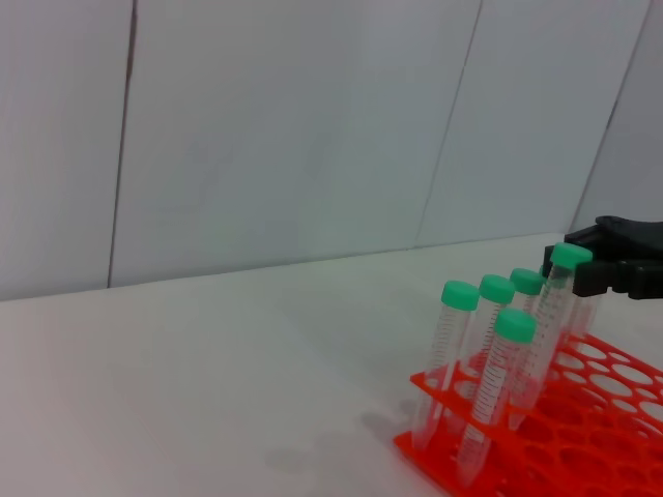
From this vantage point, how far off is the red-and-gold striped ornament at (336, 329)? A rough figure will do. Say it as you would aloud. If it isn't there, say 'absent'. absent
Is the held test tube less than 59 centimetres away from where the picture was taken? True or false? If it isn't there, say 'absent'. True
